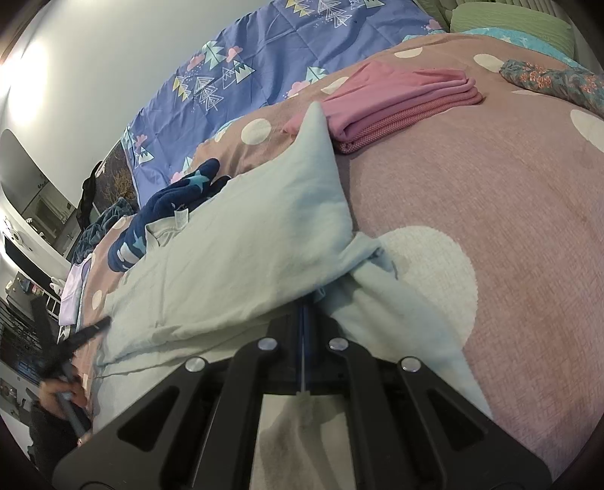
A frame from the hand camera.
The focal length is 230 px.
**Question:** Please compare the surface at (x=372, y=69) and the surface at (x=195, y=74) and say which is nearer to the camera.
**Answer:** The surface at (x=372, y=69).

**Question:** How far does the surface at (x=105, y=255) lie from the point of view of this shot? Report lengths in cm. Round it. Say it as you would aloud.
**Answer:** Fifty-eight centimetres.

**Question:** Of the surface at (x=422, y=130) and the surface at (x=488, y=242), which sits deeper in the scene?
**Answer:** The surface at (x=422, y=130).

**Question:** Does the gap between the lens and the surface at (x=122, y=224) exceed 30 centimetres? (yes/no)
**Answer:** Yes.

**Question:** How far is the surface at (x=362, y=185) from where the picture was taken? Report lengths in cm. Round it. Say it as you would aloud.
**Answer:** Fourteen centimetres.

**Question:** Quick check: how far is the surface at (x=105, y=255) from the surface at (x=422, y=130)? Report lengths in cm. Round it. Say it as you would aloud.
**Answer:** Eighty-nine centimetres.

